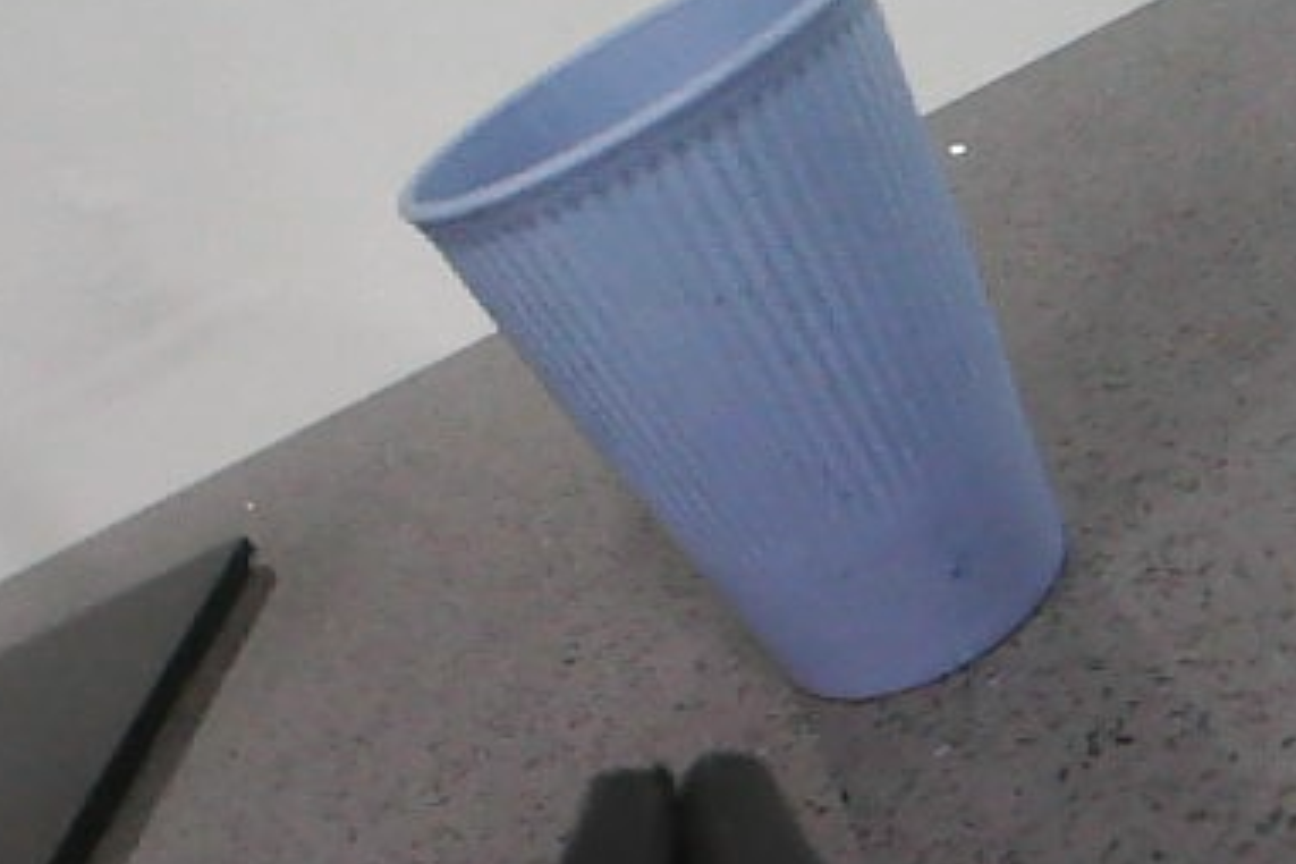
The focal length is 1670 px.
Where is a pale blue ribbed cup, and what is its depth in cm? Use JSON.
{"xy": [753, 318], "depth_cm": 23.5}
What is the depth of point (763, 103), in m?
0.224
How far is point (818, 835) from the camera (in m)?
0.253
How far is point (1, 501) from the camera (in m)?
0.617
